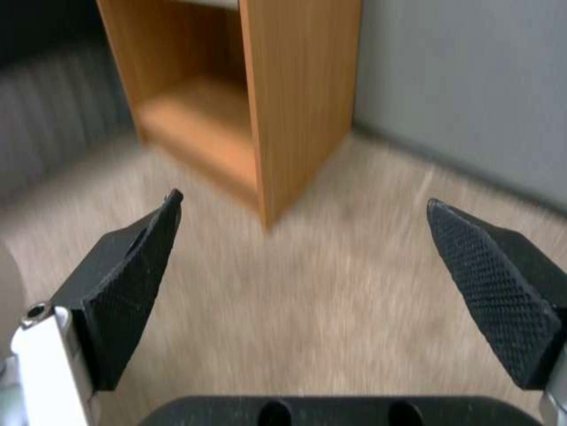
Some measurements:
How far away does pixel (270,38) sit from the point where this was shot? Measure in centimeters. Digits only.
37.0

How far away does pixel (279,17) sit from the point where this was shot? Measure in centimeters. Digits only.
36.9

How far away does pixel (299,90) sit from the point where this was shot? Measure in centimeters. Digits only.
45.5

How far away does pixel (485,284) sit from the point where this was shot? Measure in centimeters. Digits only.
8.8

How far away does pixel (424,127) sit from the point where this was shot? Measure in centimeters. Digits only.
56.3

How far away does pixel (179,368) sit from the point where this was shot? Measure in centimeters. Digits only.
34.0

